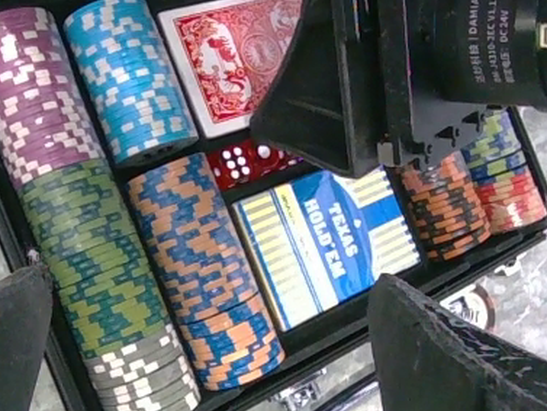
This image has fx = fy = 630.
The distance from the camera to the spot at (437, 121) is 9.0 inches.
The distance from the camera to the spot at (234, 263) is 10.7 inches.
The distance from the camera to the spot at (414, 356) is 4.4 inches.
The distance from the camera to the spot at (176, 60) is 11.7 inches.
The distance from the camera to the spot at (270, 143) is 11.4 inches.
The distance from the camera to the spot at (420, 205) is 13.4 inches.
